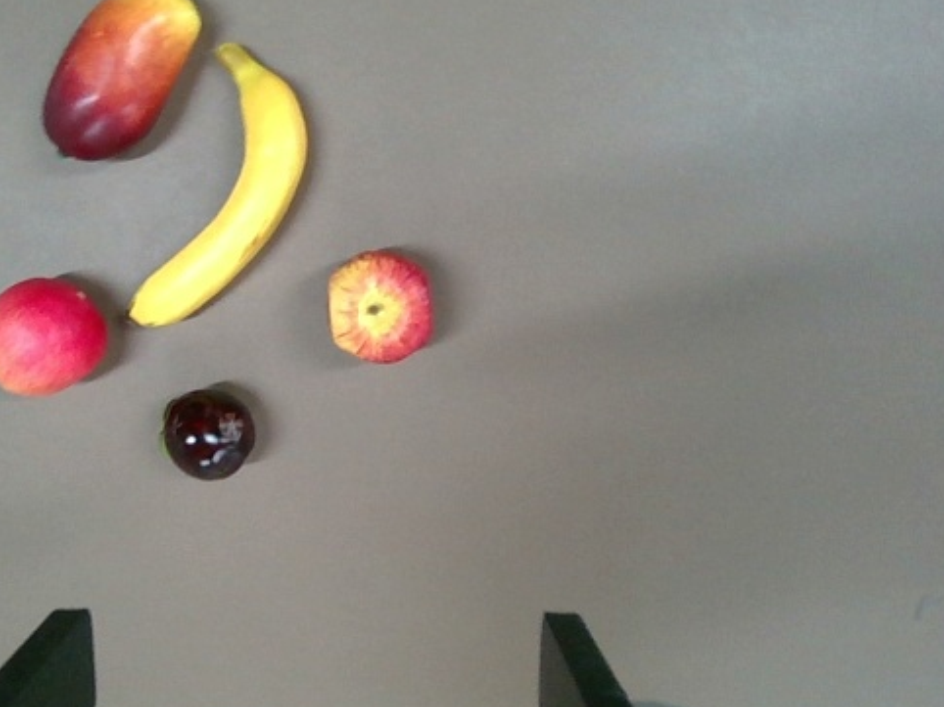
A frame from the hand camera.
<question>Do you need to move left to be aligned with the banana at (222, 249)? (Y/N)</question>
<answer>Y</answer>
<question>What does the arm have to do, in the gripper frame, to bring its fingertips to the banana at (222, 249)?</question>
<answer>8.1 centimeters left, 10.7 centimeters up and 32.9 centimeters forward</answer>
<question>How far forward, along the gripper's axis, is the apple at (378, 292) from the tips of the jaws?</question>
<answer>30.1 centimeters</answer>
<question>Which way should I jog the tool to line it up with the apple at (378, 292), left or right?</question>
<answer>right</answer>
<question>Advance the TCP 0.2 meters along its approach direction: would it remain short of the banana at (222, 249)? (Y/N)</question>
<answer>Y</answer>
